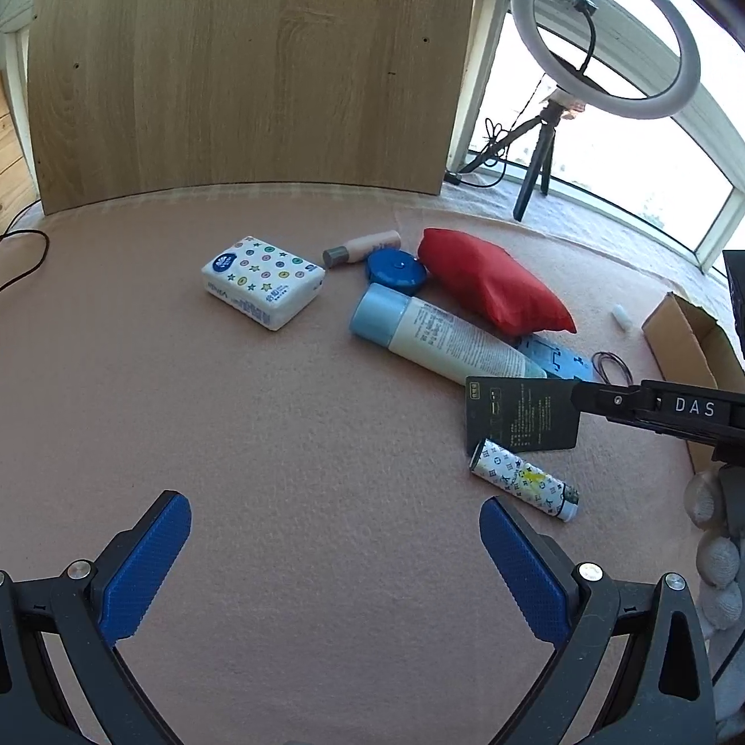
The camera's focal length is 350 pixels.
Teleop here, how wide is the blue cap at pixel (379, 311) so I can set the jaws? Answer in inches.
1.1 in.

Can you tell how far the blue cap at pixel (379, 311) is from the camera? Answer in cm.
21.7 cm.

